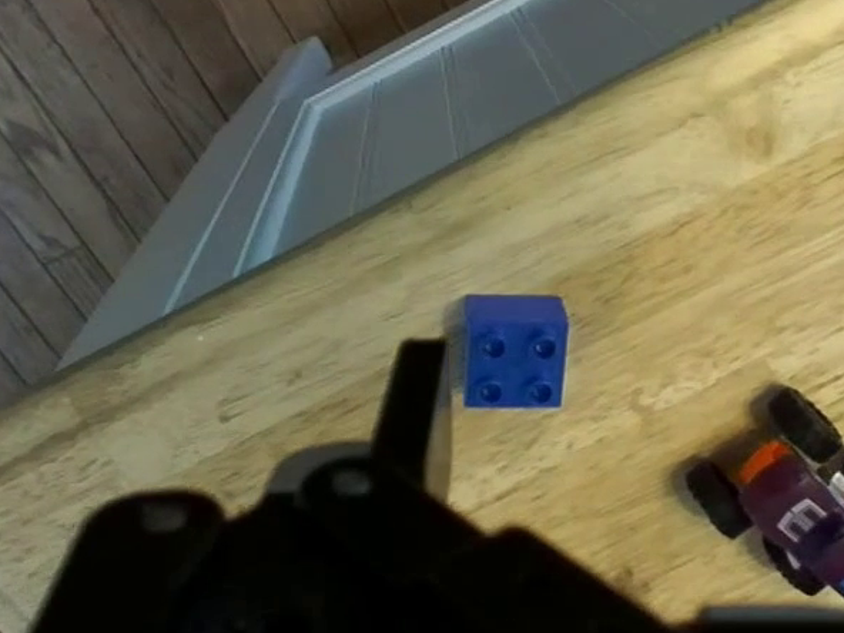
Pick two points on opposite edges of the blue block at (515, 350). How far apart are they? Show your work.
True span ≈ 3.5 cm
Edge pixels: (515, 295), (515, 407)
Span in pixels = 407 - 295 = 112 px
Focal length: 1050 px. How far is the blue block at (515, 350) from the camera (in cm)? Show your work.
Distance from the camera = focal length * true span / span in pixels = 1050 * 3.5 / 112 = 32.8 cm
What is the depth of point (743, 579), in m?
0.400
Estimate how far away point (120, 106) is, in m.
1.200
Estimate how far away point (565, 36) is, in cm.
58.8
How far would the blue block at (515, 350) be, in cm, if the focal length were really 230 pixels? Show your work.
Distance from the camera = focal length * true span / span in pixels = 230 * 3.5 / 112 = 7.2 cm
